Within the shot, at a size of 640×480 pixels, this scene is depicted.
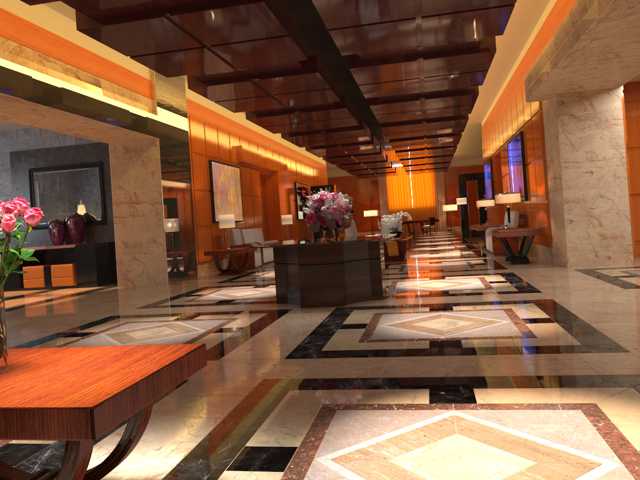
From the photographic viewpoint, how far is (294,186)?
2082cm

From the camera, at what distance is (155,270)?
10.3 metres

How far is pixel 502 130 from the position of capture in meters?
14.5

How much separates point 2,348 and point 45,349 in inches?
15.3

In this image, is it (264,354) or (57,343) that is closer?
(264,354)

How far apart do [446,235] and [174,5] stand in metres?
20.6

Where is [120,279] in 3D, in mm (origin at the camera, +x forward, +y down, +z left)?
(10477, 1170, 3766)

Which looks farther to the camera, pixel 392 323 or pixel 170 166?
pixel 170 166

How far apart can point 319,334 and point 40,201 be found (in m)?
9.48

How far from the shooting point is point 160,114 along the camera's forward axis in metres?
10.5

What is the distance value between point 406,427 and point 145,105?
8893mm

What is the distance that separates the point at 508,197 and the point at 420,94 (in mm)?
2700

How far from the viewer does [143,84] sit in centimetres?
1003

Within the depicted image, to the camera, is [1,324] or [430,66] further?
[430,66]

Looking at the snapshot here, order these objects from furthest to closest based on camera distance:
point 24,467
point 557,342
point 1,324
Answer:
point 557,342
point 24,467
point 1,324

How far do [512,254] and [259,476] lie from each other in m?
8.52

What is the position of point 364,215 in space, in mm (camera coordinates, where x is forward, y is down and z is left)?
(33114, -152, -2635)

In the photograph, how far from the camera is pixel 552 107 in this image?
29.3 feet

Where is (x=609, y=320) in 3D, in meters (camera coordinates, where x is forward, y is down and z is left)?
(4.56, 0.84, -2.38)

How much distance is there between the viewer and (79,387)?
1.59 metres

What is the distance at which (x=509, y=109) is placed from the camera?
1305 cm

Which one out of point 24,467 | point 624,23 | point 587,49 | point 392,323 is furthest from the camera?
point 587,49

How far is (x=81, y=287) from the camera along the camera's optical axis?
1094cm
